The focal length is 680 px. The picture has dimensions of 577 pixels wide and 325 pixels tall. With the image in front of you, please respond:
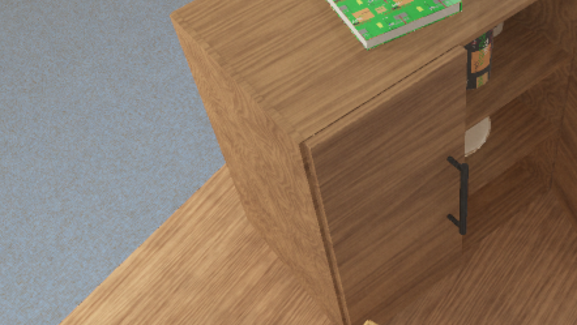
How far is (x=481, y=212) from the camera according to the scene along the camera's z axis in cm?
120.1

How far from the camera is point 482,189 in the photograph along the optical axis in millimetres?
1231

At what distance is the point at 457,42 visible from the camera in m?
0.80

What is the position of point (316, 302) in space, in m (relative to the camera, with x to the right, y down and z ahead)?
(0.048, 0.234, 1.147)

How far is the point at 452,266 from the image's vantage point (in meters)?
1.13

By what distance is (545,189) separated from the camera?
120.6cm

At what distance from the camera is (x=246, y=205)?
1224mm

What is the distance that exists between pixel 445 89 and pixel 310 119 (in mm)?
178

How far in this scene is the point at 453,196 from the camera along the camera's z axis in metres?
0.98

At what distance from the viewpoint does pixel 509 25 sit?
1.03 meters

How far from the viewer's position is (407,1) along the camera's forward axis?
83.5cm

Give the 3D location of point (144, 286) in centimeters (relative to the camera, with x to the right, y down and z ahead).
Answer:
(-25.6, 22.1, 124.1)

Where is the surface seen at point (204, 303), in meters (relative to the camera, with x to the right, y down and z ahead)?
(-0.144, 0.244, 1.196)
